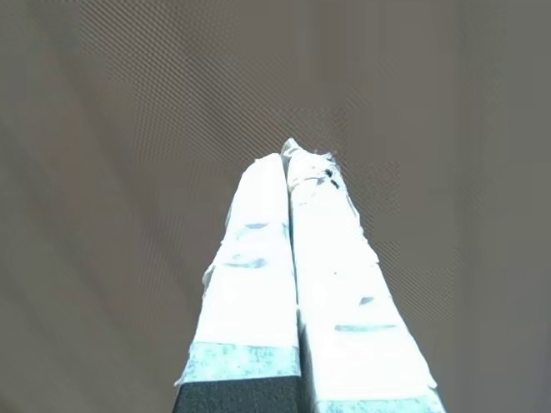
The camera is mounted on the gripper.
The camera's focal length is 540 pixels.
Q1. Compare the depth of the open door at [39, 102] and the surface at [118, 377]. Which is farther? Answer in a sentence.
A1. Of the open door at [39, 102] and the surface at [118, 377], the one with the larger depth is the surface at [118, 377].

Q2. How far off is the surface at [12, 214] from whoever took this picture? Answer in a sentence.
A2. From the lens, the surface at [12, 214] is about 15.7 inches away.

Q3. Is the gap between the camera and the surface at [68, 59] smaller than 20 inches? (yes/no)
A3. Yes

